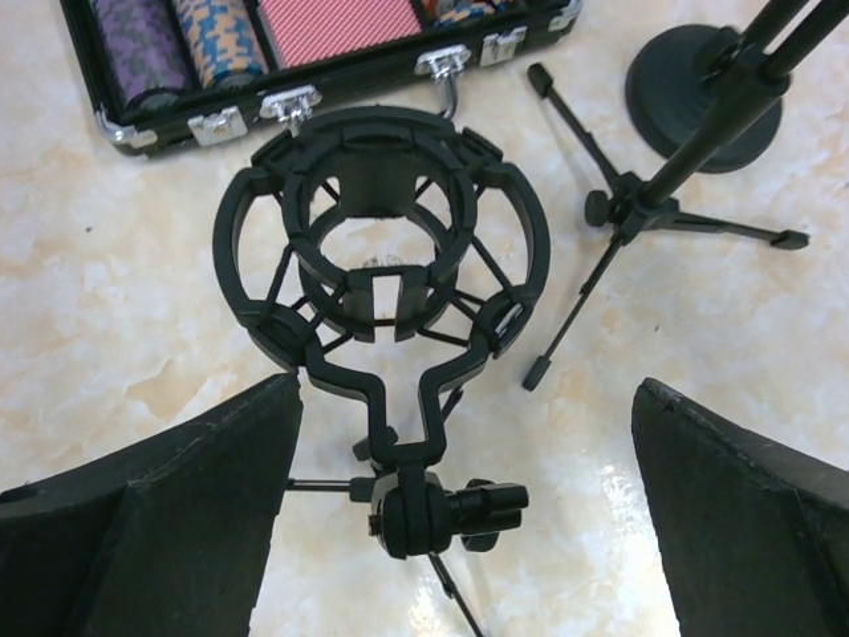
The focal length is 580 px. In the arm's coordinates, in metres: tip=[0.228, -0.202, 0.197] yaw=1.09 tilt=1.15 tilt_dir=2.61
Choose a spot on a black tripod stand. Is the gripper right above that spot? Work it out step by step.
Black tripod stand: at (746, 73)
Going straight down, the gripper lands at: (421, 440)
Gap right in the picture ≈ 0.114 m
Gap up in the picture ≈ 0.131 m
Picture right, in the arm's axes = (cos(yaw), sin(yaw)) = (cos(1.09), sin(1.09)) = (0.462, 0.887)
Picture up, in the arm's axes = (-sin(yaw), cos(yaw)) = (-0.887, 0.462)
Move = gap right × picture right + gap up × picture up = 0.114 × (0.462, 0.887) + 0.131 × (-0.887, 0.462) = (-0.064, 0.162) m
Target = tip + move = (0.228, -0.202) + (-0.064, 0.162) = (0.164, -0.040) m
Distance to move = √((-0.064)² + 0.162²) = 0.174 m
Lined up (within 0.02 m)? 0.174 ≥ 0.02, so no
